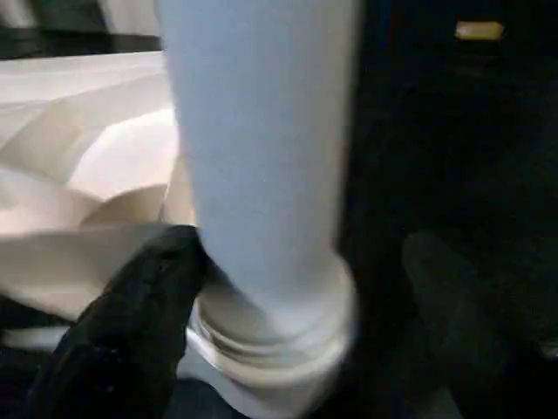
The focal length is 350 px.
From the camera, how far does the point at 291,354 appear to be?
0.10 m

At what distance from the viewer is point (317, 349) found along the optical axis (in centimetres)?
9.9

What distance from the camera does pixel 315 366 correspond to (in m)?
0.10

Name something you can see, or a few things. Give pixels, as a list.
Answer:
- white leg (261, 147)
